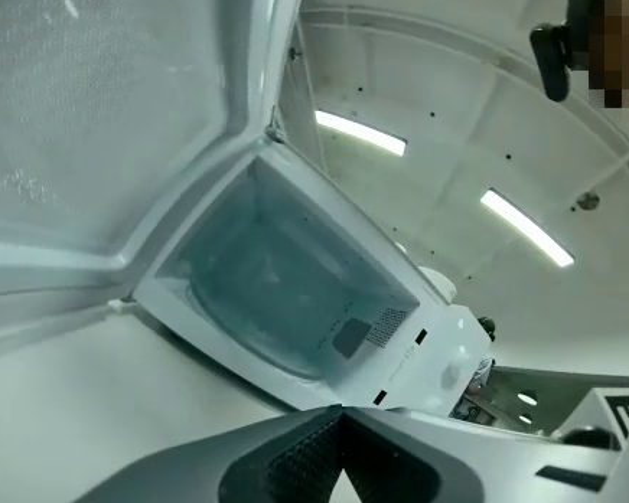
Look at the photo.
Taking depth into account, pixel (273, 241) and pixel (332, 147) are 366.3 cm apart.
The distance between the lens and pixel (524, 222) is 162.5 cm.
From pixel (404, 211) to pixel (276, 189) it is 391.8 cm.
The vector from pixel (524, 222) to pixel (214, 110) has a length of 260.9 cm.
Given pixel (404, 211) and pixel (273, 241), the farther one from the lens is pixel (404, 211).
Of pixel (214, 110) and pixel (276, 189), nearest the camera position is pixel (214, 110).
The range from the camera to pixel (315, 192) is 24.9 cm.
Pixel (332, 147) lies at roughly 366.3 cm from the camera.
